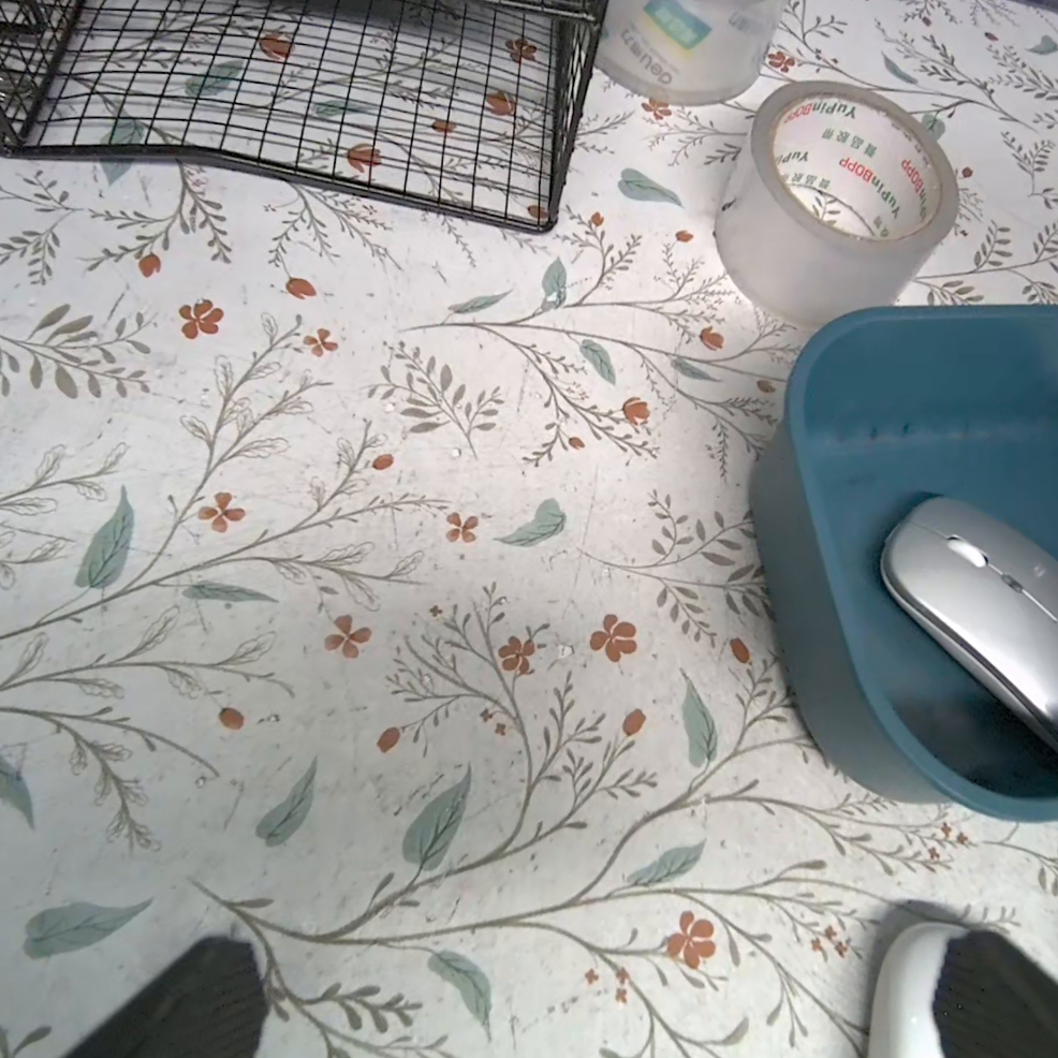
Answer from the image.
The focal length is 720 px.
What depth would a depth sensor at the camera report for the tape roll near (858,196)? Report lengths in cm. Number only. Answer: 35.7
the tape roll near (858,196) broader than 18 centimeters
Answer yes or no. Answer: No
